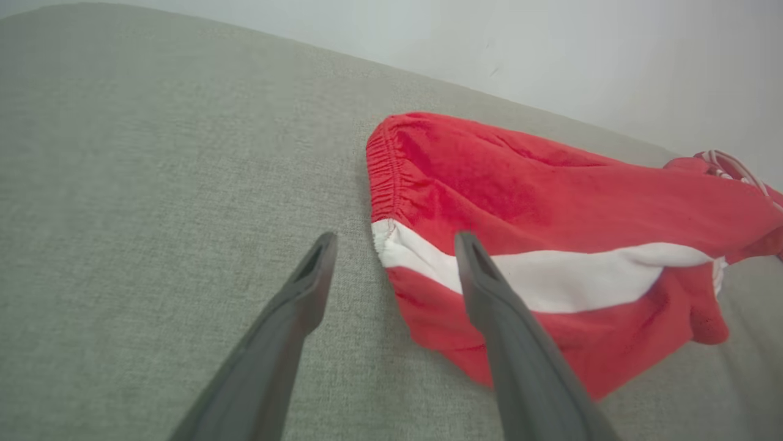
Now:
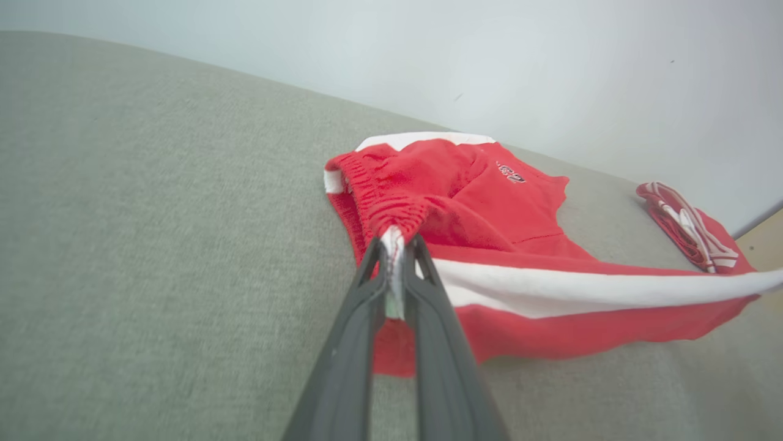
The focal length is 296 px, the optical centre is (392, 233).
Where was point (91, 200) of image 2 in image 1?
[159, 127]
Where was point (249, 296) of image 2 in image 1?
[301, 213]
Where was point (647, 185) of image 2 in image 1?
[704, 153]
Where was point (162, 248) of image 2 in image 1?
[222, 168]
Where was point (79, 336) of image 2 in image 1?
[150, 232]
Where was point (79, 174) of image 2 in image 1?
[148, 107]
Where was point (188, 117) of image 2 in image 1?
[241, 68]
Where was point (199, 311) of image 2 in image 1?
[255, 221]
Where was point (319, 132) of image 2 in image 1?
[362, 85]
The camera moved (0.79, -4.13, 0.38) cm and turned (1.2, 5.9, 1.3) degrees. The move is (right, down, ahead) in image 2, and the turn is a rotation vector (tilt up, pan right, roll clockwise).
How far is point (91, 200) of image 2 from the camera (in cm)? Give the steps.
In image 1: (159, 127)
Lens distortion: too large to triangulate
Estimated depth ≈ 16.4 cm
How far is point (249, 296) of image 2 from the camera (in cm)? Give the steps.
In image 1: (301, 213)
Lens distortion: small
Without the rotation = (301, 213) rotated by (-1.2, -5.9, -1.3) degrees = (266, 221)
Parallax in y = 221 - 296 = -75 px
Pixels from centre = 221 - 233 = -12 px
Depth = (focal length × move down - pixels from centre × move ahead) / parallax = (296 × (-4.13) - (-12) × 0.38) / (-75) = (-1222.48 - (-4.56)) / (-75) = -1217.92 / (-75) = 16.2 cm
